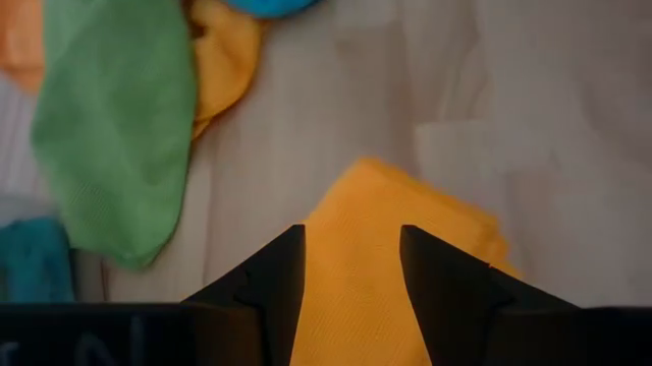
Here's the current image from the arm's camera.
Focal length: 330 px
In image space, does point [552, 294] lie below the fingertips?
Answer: yes
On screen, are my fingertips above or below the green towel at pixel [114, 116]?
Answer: below
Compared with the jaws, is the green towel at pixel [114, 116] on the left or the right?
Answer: left
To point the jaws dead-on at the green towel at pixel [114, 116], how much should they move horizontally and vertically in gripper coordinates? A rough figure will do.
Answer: 6 inches left, 1 inch up
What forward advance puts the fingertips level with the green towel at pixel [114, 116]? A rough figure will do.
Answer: approx. 5 inches
